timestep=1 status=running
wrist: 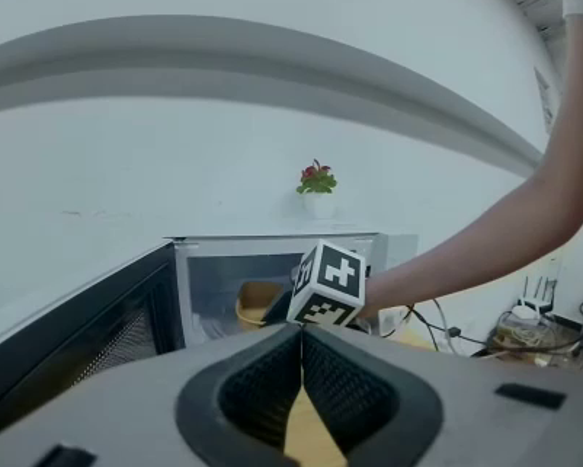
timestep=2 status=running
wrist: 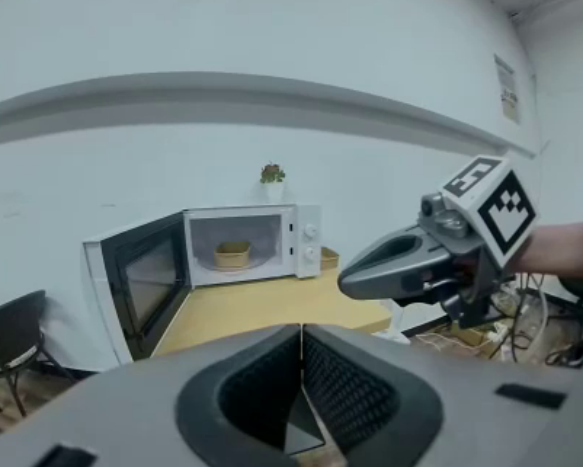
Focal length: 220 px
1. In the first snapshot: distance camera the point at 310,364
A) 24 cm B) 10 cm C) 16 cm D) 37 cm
B
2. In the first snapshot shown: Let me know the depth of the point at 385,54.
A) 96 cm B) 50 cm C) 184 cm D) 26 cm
B
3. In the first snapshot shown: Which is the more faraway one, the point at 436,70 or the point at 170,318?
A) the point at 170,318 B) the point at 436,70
B
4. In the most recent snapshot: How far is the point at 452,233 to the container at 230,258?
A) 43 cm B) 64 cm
B
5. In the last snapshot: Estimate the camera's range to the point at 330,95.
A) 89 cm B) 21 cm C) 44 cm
A
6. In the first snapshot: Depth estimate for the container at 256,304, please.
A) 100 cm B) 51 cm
B
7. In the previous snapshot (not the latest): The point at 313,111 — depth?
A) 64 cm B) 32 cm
A
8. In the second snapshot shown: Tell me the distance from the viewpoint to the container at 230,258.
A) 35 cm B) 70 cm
B
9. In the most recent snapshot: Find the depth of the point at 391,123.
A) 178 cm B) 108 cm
B
